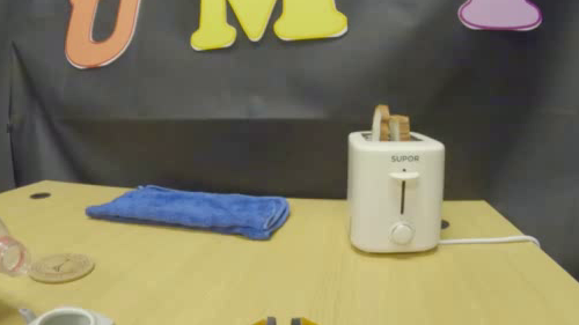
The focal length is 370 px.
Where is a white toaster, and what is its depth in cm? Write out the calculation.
Pixel: (396, 167)
Opposite edges: (347, 192), (441, 192)
Size in pixels = 441 - 347 = 94 px
Actual size ≈ 11.8 cm
Distance from the camera = focal length · actual size / size in pixels = 370 · 11.8 / 94 = 46.4 cm
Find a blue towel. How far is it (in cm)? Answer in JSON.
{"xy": [247, 216], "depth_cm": 55.4}
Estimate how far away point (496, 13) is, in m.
0.49
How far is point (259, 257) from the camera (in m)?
0.46
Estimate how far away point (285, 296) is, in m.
0.36
